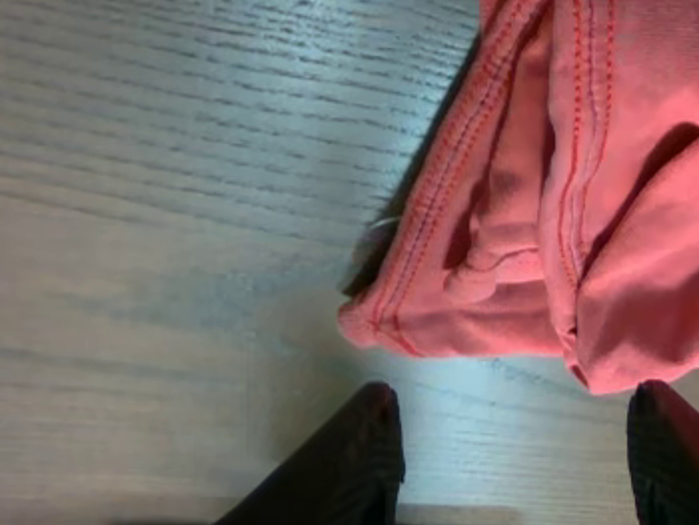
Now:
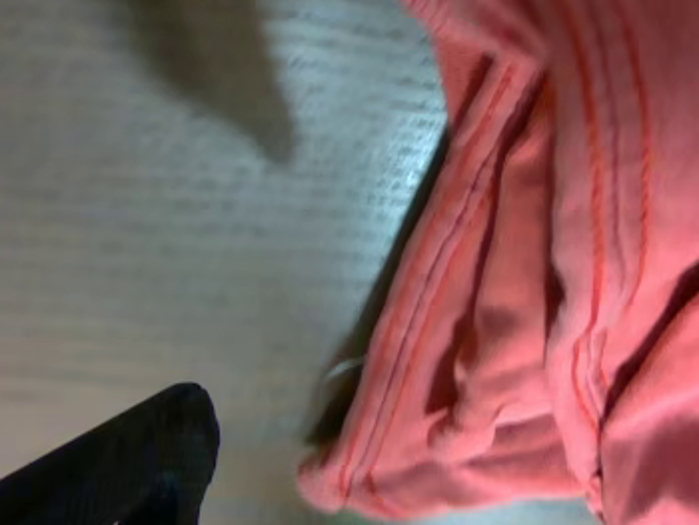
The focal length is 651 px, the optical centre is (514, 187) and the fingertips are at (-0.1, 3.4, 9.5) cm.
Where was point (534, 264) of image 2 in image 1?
[536, 137]
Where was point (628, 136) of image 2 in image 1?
[599, 15]
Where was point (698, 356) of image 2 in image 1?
[654, 224]
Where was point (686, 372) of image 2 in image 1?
[645, 238]
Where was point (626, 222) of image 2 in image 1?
[597, 78]
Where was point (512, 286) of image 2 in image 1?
[518, 154]
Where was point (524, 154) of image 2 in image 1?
[533, 51]
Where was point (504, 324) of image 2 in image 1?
[510, 183]
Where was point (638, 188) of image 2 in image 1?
[605, 53]
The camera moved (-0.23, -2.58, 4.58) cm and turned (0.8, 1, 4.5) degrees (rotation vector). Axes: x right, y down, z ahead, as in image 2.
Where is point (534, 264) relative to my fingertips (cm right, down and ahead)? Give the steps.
Match in image 1: (536, 137)
Lens distortion: small
With the camera's turn undone = (536, 137) rotated by (-0.8, -1, -4.5) degrees = (521, 145)
Disparity in y = 145 − 264 = -119 px
Pixels from centre = 145 − 187 = -42 px
Depth = (focal length × move down − pixels from centre × move ahead) ÷ disparity = (651 × (-2.58) − (-42) × 4.58) ÷ (-119) = (-1679.58 − (-192.36)) ÷ (-119) = -1487.22 ÷ (-119) = 12.5 cm
Right of the camera = (x − centre x) × depth ÷ focal length = (534 − 514) × 12.5 ÷ 651 = 0.4 cm
Down from the camera = (y − centre y) × depth ÷ focal length = (264 − 187) × 12.5 ÷ 651 = 1.5 cm
Offset = (right, down, depth) − fingertips = (0.4, 1.5, 12.5) − (-0.1, 3.4, 9.5) = (0.5, -1.9, 3.0) cm
Would the fingertips close on that exact spot? no
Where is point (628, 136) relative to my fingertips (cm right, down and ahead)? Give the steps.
Match in image 1: (599, 15)
Lens distortion: small
With the camera's turn undone = (599, 15) rotated by (-0.8, -1, -4.5) degrees = (574, 19)
Disparity in y = 19 − 136 = -117 px
Pixels from centre = 19 − 187 = -168 px
Depth = (focal length × move down − pixels from centre × move ahead) ÷ disparity = (651 × (-2.58) − (-168) × 4.58) ÷ (-117) = (-1679.58 − (-769.44)) ÷ (-117) = -910.14 ÷ (-117) = 7.8 cm
Right of the camera = (x − centre x) × depth ÷ focal length = (628 − 514) × 7.8 ÷ 651 = 1.4 cm
Down from the camera = (y − centre y) × depth ÷ focal length = (136 − 187) × 7.8 ÷ 651 = -0.6 cm
Offset = (right, down, depth) − fingertips = (1.4, -0.6, 7.8) − (-0.1, 3.4, 9.5) = (1.5, -4.0, -1.7) cm
Would the fingertips close on that exact spot? no
